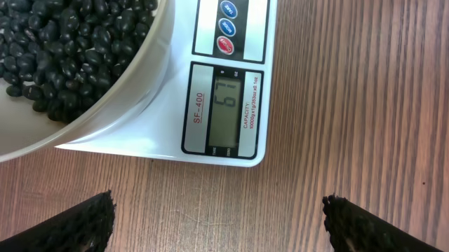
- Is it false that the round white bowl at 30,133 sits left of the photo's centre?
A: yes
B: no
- B: no
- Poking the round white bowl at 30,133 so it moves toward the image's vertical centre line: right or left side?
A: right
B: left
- B: left
